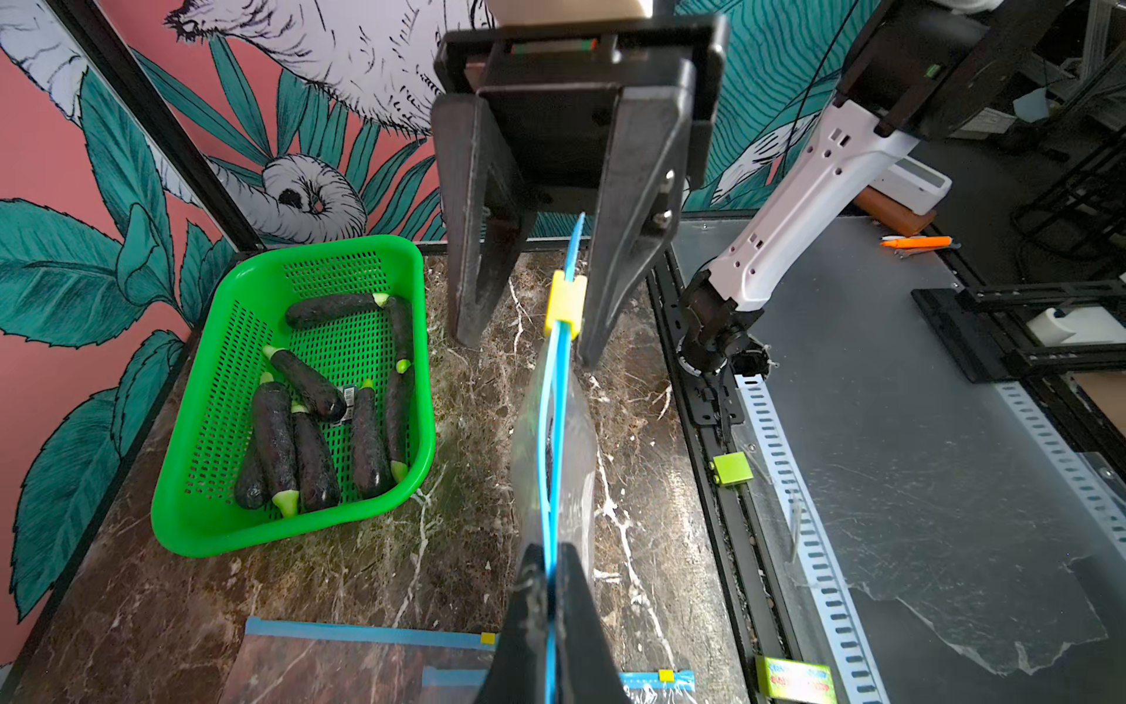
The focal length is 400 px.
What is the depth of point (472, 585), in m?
0.425
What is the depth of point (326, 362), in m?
0.572
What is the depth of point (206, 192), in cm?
65.7
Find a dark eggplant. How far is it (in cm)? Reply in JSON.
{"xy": [322, 397], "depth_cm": 49.7}
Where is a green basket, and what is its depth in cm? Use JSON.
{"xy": [201, 526], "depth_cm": 39.3}
